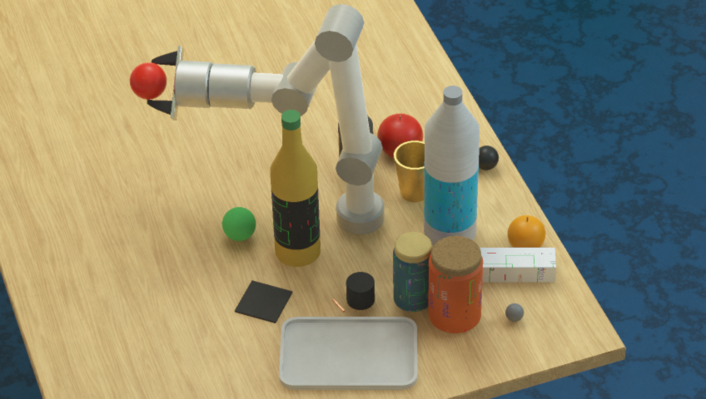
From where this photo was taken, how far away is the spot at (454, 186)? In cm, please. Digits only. 338
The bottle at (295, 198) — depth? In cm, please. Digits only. 335
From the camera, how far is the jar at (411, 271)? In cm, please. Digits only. 331
